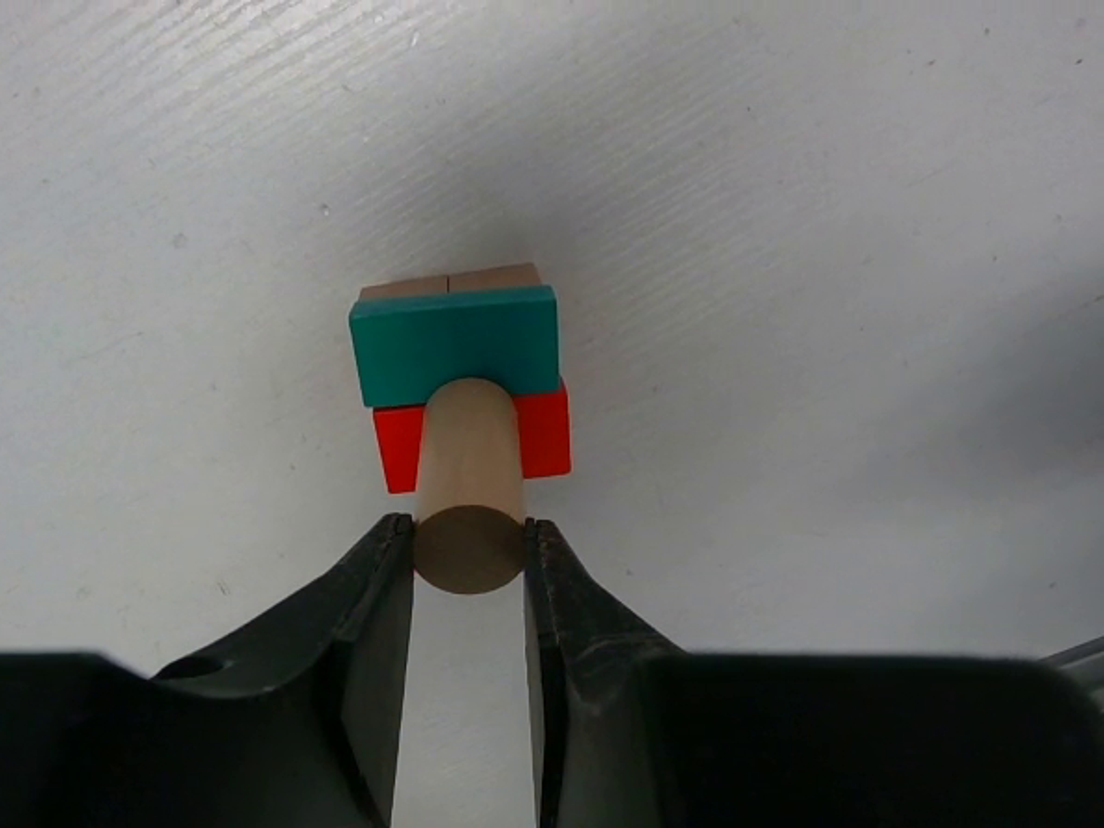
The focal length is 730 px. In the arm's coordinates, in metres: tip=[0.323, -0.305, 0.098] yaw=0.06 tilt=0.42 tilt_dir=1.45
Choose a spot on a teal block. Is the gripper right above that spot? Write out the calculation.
Teal block: at (418, 344)
Spot straight below the gripper: (470, 534)
Gap right in the image ≈ -0.010 m
Gap up in the image ≈ 0.026 m
Image right, in the arm's axes = (cos(yaw), sin(yaw)) = (cos(0.06), sin(0.06)) = (0.998, 0.060)
Image up, in the arm's axes = (-sin(yaw), cos(yaw)) = (-0.060, 0.998)
Move = gap right × image right + gap up × image up = -0.010 × (0.998, 0.060) + 0.026 × (-0.060, 0.998) = (-0.012, 0.025) m
Target = tip + move = (0.323, -0.305) + (-0.012, 0.025) = (0.311, -0.280) m
Length of the move = √((-0.012)² + 0.025²) = 0.028 m
Lined up (within 0.02 m)? 0.028 ≥ 0.02, so no
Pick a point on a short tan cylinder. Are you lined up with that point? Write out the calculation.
Short tan cylinder: at (470, 511)
Spot straight below the gripper: (470, 534)
Gap right in the image ≈ 0.000 m
Gap up in the image ≈ 0.010 m
Image right, in the arm's axes = (cos(yaw), sin(yaw)) = (cos(0.06), sin(0.06)) = (0.998, 0.060)
Image up, in the arm's axes = (-sin(yaw), cos(yaw)) = (-0.060, 0.998)
Move = gap right × image right + gap up × image up = 0.000 × (0.998, 0.060) + 0.010 × (-0.060, 0.998) = (-0.001, 0.010) m
Target = tip + move = (0.323, -0.305) + (-0.001, 0.010) = (0.322, -0.295) m
Length of the move = √((-0.001)² + 0.010²) = 0.010 m
Lined up (within 0.02 m)? 0.010 < 0.02, so yes
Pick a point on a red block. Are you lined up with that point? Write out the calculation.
Red block: at (544, 427)
Spot straight below the gripper: (470, 534)
Gap right in the image ≈ 0.021 m
Gap up in the image ≈ 0.002 m
Image right, in the arm's axes = (cos(yaw), sin(yaw)) = (cos(0.06), sin(0.06)) = (0.998, 0.060)
Image up, in the arm's axes = (-sin(yaw), cos(yaw)) = (-0.060, 0.998)
Move = gap right × image right + gap up × image up = 0.021 × (0.998, 0.060) + 0.002 × (-0.060, 0.998) = (0.021, 0.003) m
Target = tip + move = (0.323, -0.305) + (0.021, 0.003) = (0.344, -0.302) m
Length of the move = √(0.021² + 0.003²) = 0.021 m
Lined up (within 0.02 m)? 0.021 ≥ 0.02, so no
